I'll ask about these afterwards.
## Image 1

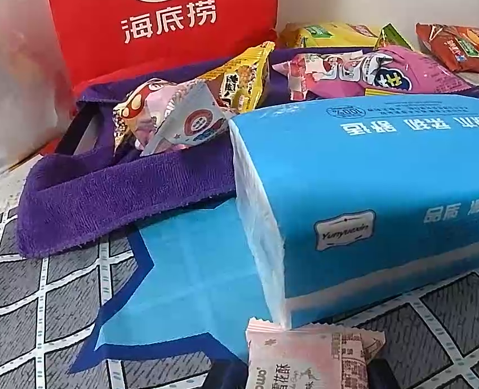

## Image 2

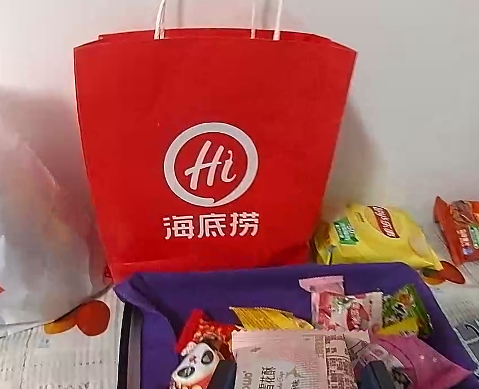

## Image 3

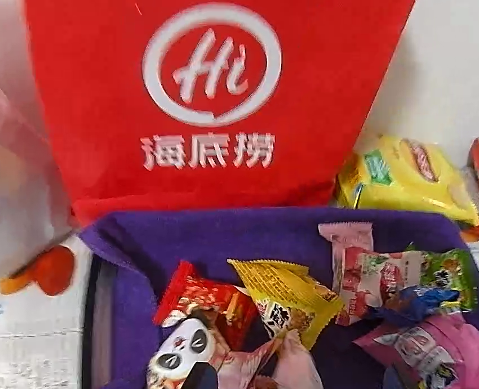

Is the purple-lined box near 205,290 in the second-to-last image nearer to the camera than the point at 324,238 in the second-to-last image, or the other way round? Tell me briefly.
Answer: Closer: the purple-lined box near 205,290 in the second-to-last image
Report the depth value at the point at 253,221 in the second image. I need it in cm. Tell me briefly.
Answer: About 34.7 centimeters.
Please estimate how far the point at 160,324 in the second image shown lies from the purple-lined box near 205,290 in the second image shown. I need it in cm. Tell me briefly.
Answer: Looks like 6.1 centimeters.
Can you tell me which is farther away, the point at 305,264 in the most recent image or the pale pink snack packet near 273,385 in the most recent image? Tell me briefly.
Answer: My answer is the point at 305,264 in the most recent image.
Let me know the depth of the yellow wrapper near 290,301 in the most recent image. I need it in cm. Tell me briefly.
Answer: It's 21.2 centimeters away.
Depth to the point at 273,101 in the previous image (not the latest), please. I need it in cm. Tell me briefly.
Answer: Around 28.6 centimeters.
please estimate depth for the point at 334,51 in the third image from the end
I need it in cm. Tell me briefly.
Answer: Estimated at 35.4 centimeters.
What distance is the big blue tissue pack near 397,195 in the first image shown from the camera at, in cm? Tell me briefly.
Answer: Somewhere near 10.0 centimeters.
